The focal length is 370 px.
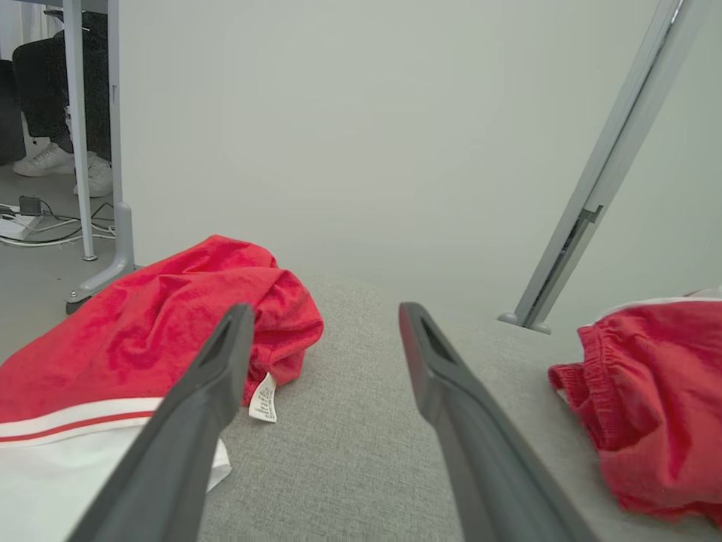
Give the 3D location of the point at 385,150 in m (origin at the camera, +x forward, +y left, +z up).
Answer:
(0.739, -0.047, 0.234)

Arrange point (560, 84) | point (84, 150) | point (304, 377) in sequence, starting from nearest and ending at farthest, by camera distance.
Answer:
point (304, 377) → point (560, 84) → point (84, 150)

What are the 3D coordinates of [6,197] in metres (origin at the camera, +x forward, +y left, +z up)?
(1.274, 1.343, 0.283)

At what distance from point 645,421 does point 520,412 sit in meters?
0.09

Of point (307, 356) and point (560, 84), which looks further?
point (560, 84)

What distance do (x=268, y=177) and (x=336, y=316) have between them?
0.51 metres

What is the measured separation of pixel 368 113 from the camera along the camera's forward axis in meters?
0.72

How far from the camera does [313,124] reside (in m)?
0.74

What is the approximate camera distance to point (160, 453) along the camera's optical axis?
5.7 cm

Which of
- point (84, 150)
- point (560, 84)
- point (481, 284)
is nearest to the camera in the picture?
point (560, 84)

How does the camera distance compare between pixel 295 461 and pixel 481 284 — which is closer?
pixel 295 461

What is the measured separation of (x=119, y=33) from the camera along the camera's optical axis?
2.359 feet

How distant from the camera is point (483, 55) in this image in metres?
0.66

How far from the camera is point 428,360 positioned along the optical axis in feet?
0.27

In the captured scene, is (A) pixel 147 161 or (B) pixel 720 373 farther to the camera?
(A) pixel 147 161

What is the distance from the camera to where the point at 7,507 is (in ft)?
0.51

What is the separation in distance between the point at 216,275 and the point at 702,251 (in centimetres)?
87.5

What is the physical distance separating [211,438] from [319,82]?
75.2 cm

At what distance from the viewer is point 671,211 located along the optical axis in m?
0.70

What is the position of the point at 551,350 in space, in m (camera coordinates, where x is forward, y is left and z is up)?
(0.440, -0.222, -0.093)

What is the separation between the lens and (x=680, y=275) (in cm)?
73.7

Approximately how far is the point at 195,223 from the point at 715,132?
1026 mm

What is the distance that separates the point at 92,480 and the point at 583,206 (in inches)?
32.49
